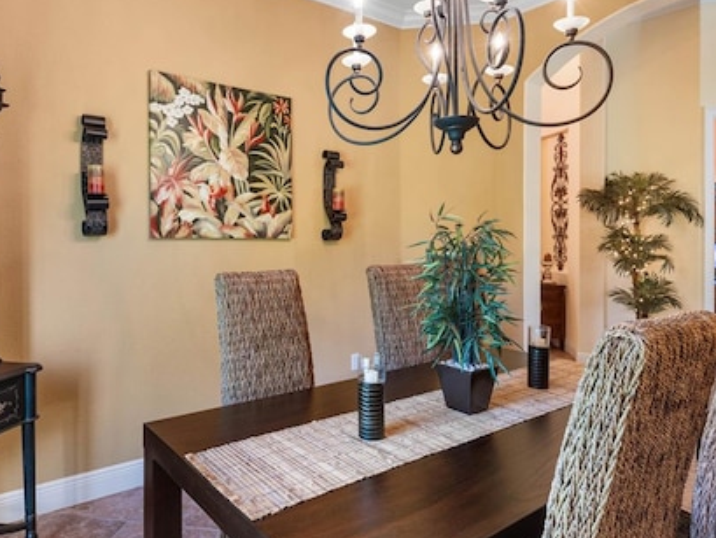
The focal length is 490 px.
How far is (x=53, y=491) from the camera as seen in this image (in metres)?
2.31

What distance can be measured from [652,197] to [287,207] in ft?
11.3

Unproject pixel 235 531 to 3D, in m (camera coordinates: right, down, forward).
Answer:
(-0.26, 0.54, 1.01)

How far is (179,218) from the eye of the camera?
8.62 ft

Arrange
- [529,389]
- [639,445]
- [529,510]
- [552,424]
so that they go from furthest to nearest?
[529,389] > [552,424] > [529,510] > [639,445]

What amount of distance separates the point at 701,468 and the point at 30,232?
261 cm

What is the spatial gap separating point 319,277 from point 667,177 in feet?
11.5

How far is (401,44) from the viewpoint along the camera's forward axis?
3677 mm

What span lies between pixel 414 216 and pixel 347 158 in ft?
2.29

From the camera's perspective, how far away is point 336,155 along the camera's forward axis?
3.30 m

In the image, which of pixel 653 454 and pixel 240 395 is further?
pixel 240 395

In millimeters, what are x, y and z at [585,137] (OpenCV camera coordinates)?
(2336, -1381, 5300)

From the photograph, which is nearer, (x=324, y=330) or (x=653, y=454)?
(x=653, y=454)

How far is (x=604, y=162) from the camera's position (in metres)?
5.13

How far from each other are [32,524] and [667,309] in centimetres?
488

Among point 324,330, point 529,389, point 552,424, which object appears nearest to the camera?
point 552,424

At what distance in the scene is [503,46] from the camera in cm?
191

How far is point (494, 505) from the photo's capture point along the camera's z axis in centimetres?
108

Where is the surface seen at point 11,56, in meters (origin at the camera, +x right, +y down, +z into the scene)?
(-1.61, -0.98, 2.08)

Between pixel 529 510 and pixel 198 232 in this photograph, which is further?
pixel 198 232

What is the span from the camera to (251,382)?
1782mm

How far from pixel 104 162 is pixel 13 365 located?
105 centimetres

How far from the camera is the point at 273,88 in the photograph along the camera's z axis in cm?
301
